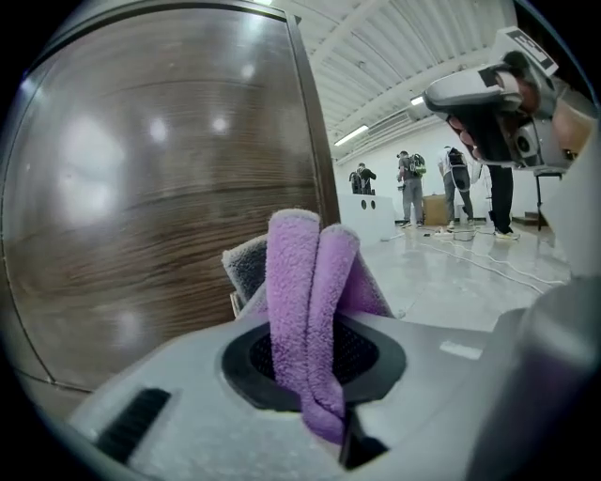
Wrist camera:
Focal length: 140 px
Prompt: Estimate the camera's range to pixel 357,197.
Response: 1.42 m

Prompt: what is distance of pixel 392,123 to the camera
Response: 2.65 m

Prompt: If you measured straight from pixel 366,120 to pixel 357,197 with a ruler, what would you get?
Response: 3.33 m

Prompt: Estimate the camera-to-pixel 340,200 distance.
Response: 1.28 m

